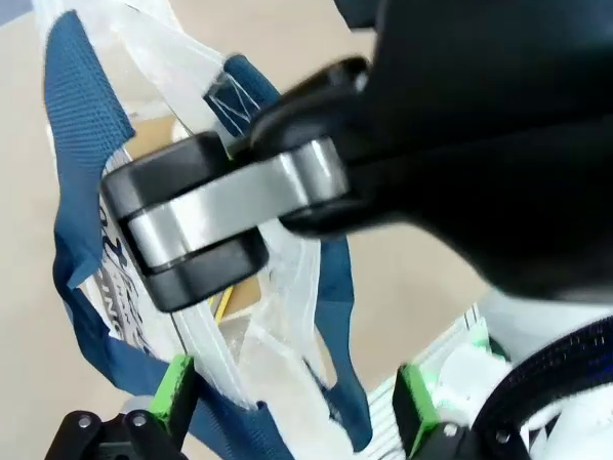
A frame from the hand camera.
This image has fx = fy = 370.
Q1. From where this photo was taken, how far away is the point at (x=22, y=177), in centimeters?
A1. The camera sees the point at (x=22, y=177) at a depth of 28.0cm.

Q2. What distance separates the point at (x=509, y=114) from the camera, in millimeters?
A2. The z-distance from the camera to the point at (x=509, y=114) is 41mm.

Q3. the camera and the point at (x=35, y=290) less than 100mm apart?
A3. nope

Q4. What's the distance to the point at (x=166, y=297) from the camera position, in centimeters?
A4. The point at (x=166, y=297) has a depth from the camera of 7.4cm.

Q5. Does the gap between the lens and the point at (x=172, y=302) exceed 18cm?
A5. nope

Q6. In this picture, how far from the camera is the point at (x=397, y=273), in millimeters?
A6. Relative to the camera, the point at (x=397, y=273) sits at a depth of 476mm.

